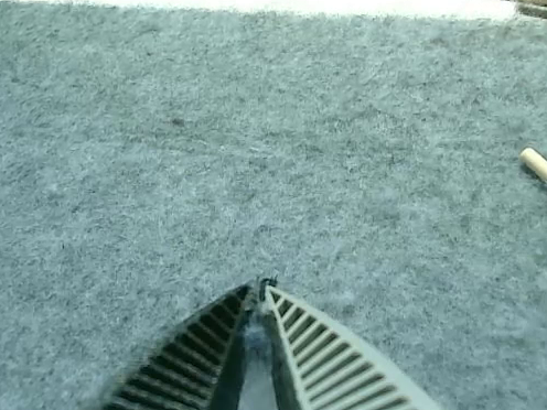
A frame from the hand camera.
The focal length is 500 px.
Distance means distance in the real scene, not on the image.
[INFO] est. distance the spot at pixel column 151, row 294 to the spot at pixel column 463, row 337: 11 centimeters.
[INFO] camera-to-spot at pixel column 431, row 241 distance: 18 centimeters.
[INFO] shallower of the spot at pixel column 463, row 337 and the spot at pixel column 60, row 175: The spot at pixel column 463, row 337.
[INFO] closer one (the spot at pixel column 143, row 151, the spot at pixel column 307, row 331): The spot at pixel column 307, row 331.
[INFO] camera depth of the spot at pixel column 151, row 294: 19 centimeters.
